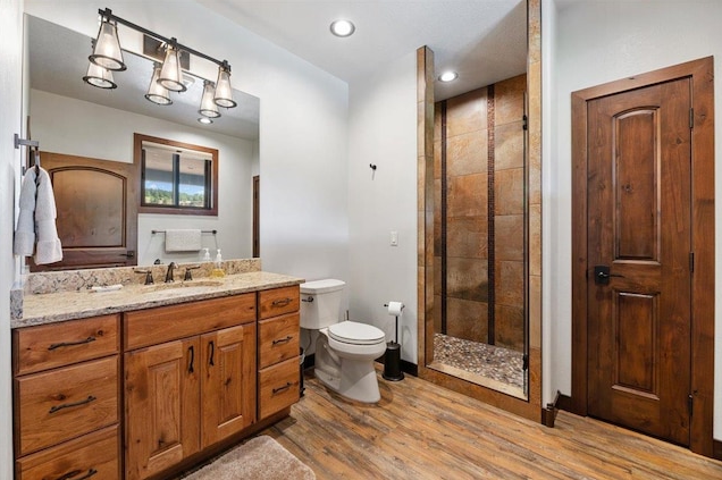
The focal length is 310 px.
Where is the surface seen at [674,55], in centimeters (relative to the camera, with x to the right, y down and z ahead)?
(175, -103, 176)

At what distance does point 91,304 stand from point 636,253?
113 inches

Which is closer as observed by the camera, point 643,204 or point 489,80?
point 643,204

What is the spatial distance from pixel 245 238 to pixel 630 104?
8.77ft

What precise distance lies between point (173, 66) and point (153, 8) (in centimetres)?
39

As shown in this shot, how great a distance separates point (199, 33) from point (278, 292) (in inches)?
70.9

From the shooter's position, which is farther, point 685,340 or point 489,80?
point 489,80

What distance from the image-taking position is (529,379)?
201cm

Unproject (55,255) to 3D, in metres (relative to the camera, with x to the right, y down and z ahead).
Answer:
(-1.30, 0.07, 1.33)

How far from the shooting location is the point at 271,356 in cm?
188

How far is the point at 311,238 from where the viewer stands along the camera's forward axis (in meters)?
2.82

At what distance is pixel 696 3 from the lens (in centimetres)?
170

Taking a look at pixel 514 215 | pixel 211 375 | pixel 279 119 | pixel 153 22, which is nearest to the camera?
pixel 211 375

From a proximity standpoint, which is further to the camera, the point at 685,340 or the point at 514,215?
the point at 514,215

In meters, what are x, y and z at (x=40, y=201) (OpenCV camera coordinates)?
(-1.34, -0.16, 1.30)

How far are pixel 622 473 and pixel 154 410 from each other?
2279 mm

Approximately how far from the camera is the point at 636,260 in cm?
190

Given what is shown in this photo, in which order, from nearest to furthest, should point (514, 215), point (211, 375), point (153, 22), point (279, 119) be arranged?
point (211, 375)
point (153, 22)
point (279, 119)
point (514, 215)

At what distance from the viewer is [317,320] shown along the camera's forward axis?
249 cm

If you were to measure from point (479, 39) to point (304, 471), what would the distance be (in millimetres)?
3097

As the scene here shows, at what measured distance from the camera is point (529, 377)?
2012 mm

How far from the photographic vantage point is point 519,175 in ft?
9.90

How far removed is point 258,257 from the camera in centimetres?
244
